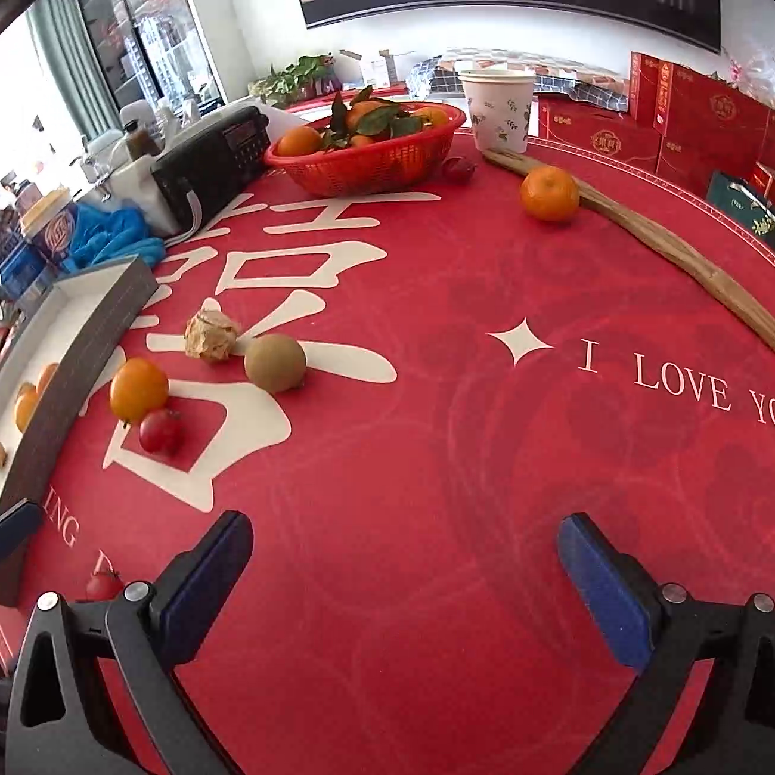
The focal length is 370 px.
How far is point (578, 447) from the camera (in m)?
0.127
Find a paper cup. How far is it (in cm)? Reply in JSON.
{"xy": [504, 130], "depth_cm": 25.4}
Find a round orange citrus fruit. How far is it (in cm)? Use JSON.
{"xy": [549, 192], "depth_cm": 18.1}
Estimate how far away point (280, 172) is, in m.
0.335
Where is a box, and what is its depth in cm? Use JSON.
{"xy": [589, 127], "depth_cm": 82.7}
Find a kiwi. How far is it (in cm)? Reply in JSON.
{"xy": [275, 359], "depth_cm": 14.5}
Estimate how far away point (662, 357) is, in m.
0.141
